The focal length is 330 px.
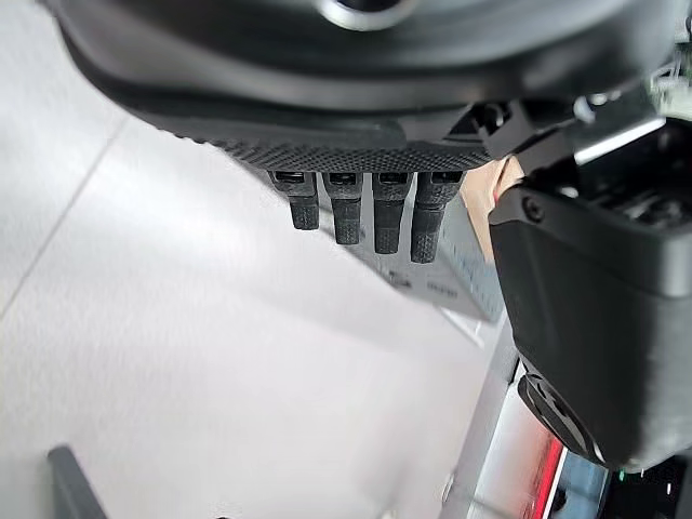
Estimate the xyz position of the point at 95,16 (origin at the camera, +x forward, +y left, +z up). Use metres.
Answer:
(0.044, 0.037, 0.035)

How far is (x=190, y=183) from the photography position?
0.64 meters

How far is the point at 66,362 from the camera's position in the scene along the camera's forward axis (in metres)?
0.55

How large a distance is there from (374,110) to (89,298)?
691 mm

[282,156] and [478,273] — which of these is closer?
[282,156]

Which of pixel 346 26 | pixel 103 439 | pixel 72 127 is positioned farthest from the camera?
pixel 103 439

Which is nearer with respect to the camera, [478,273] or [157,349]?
[157,349]

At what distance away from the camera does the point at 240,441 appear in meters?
0.91

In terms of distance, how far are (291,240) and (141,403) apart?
19.05 inches

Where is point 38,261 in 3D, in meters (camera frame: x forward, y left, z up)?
(0.495, 0.491, 0.015)

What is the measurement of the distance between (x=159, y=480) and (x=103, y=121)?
745 mm

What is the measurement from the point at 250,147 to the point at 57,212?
0.61 metres

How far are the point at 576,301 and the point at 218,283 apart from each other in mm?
773

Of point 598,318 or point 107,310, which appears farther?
point 107,310

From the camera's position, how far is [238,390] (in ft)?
2.83

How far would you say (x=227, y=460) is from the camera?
889 mm

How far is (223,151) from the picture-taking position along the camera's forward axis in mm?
675

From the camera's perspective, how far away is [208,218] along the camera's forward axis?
68.9 cm

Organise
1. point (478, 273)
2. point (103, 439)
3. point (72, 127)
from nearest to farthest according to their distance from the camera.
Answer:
point (72, 127), point (103, 439), point (478, 273)

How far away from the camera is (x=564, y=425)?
91mm

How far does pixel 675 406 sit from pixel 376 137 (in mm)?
79

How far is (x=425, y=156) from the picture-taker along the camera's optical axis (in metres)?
0.07

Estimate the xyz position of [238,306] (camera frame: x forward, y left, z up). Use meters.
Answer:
(0.798, 0.303, -0.086)
